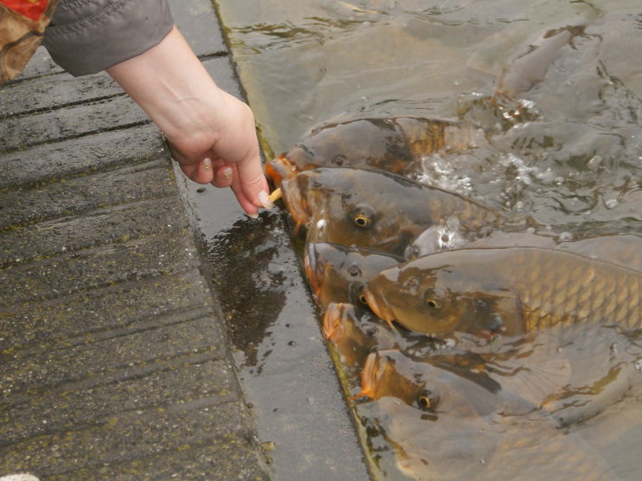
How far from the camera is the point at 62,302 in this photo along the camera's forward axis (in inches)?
114

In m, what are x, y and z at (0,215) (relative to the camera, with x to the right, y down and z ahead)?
(-1.02, -0.08, 3.15)

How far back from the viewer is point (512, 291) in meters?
3.08

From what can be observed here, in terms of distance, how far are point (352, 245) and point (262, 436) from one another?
3.00 feet

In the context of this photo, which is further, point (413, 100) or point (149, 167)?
point (413, 100)

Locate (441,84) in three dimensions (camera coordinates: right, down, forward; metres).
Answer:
(0.54, -0.69, 4.33)

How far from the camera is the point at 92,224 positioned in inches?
122

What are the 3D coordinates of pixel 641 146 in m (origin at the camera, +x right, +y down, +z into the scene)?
(1.27, -0.37, 3.83)

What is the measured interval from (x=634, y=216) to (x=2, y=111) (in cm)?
233

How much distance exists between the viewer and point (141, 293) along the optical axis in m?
2.90

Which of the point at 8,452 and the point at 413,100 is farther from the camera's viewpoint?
the point at 413,100

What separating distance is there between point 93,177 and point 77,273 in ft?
1.40

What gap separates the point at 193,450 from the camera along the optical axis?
2530 mm

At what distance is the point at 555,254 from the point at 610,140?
1.00 meters

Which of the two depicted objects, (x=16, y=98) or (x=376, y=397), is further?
(x=16, y=98)

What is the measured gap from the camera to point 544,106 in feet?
13.4

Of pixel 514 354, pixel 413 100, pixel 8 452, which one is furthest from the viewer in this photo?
pixel 413 100

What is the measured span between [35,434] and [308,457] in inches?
28.4

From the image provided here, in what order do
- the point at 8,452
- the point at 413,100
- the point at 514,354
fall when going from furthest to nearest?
1. the point at 413,100
2. the point at 514,354
3. the point at 8,452

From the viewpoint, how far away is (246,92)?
4055mm

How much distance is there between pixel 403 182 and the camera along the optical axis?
3.48 meters

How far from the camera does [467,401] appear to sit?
9.43 ft

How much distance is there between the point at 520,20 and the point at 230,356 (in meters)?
2.62
